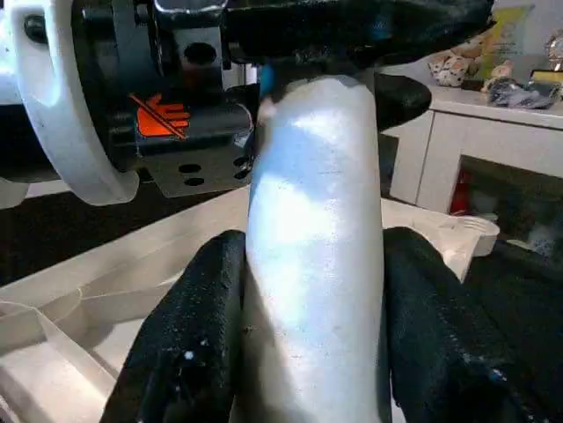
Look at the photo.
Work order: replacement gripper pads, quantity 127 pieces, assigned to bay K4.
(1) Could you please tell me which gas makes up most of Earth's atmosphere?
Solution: Nitrogen
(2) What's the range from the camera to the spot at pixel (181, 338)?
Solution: 61 mm
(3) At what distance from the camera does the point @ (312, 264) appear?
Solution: 81 mm
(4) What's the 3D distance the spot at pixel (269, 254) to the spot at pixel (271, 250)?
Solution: 1 mm
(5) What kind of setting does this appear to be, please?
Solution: It appears to be an indoor room with white cabinets in the background.
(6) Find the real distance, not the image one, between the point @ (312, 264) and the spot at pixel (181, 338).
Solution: 34 mm
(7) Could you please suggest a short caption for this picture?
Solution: Robot gripper holding a white cylindrical object
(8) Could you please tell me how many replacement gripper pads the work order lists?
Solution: The work order lists 127 pieces.
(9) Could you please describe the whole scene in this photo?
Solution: A black robotic gripper is holding a smooth, white, rounded object close to the camera. Behind it is a white tray-like container with raised edges. In the background, a white cabinet has small stuffed toys and other items on top.
